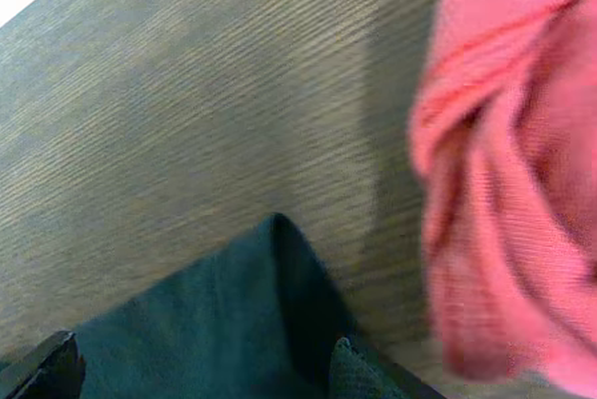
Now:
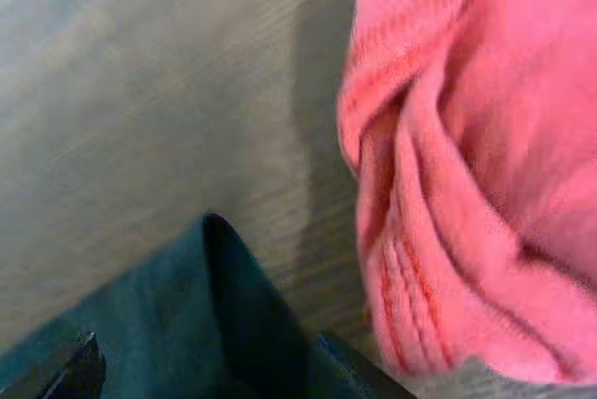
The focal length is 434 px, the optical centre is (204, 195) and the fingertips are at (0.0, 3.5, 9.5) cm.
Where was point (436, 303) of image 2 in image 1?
[497, 315]
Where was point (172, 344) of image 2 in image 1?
[237, 333]
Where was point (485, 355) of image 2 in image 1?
[544, 369]
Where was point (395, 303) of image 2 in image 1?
[455, 312]
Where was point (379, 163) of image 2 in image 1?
[449, 178]
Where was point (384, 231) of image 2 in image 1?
[449, 243]
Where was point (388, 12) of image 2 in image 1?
[468, 35]
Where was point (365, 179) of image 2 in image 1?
[434, 192]
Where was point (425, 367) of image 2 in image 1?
[482, 374]
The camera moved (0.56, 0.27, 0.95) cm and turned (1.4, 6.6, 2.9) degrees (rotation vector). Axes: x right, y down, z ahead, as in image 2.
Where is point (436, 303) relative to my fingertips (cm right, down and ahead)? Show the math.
In image 1: (497, 315)
Lens distortion: small
With the camera's turn undone = (497, 315) rotated by (-1.4, -6.6, -2.9) degrees = (436, 305)
Shift in y = 305 − 303 = 2 px, too small to triangulate
Estimated depth ≈ 7.5 cm
Right of the camera = (x − centre x) × depth ÷ focal length = (436 − 204) × 7.5 ÷ 434 = 4.0 cm
Down from the camera = (y − centre y) × depth ÷ focal length = (303 − 195) × 7.5 ÷ 434 = 1.9 cm
From the fingertips = (right, down, depth) − fingertips = (4.0, 1.9, 7.5) − (0.0, 3.5, 9.5) = (4.0, -1.6, -2.0) cm
Between the fingers? no
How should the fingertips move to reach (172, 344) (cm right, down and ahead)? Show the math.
In image 1: (237, 333)
Lens distortion: small
With the camera's turn undone = (237, 333) rotated by (-1.4, -6.6, -2.9) degrees = (194, 344)
Shift in x = 194 − 172 = 22 px
Pixels from centre = 194 − 204 = -10 px
Depth = (focal length × move right − pixels from centre × move ahead) ÷ shift = (434 × 0.56 − (-10) × 0.95) ÷ 22 = (243.04 − (-9.5)) ÷ 22 = 252.54 ÷ 22 = 11.5 cm
Right of the camera = (x − centre x) × depth ÷ focal length = (172 − 204) × 11.5 ÷ 434 = -0.8 cm
Down from the camera = (y − centre y) × depth ÷ focal length = (344 − 195) × 11.5 ÷ 434 = 3.9 cm
From the fingertips = (right, down, depth) − fingertips = (-0.8, 3.9, 11.5) − (0.0, 3.5, 9.5) = (-0.8, 0.4, 2.0) cm
Between the fingers? no
